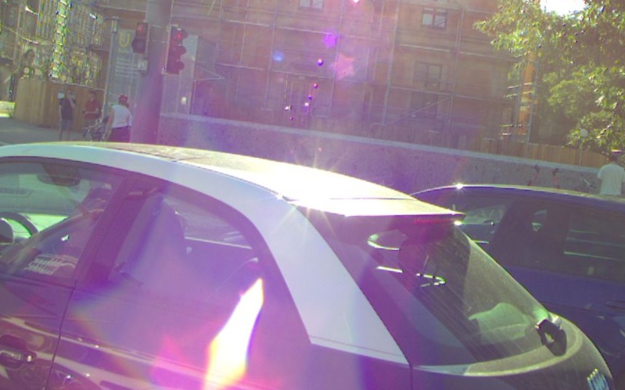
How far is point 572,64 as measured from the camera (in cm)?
1030

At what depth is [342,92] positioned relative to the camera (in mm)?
37267

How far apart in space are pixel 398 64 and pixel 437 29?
8.50ft

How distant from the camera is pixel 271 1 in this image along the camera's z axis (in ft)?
121

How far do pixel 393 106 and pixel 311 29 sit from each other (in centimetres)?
563

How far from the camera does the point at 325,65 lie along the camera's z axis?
120ft

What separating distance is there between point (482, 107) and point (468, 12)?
14.8ft

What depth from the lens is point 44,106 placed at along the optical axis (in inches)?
1340

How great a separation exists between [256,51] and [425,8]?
27.8 ft

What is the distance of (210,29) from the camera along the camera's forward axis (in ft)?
124

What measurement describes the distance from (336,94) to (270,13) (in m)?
4.92

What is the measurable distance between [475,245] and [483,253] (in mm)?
219

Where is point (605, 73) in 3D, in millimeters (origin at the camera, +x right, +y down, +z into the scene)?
(3983, -1610, 10530)

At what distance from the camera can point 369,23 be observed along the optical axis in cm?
3689

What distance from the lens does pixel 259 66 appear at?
37.0 m

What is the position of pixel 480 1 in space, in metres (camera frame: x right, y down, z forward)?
(8.28, -9.21, 37.79)

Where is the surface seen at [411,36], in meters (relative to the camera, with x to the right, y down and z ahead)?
(4.88, -7.54, 37.78)

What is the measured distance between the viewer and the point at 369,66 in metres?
37.9
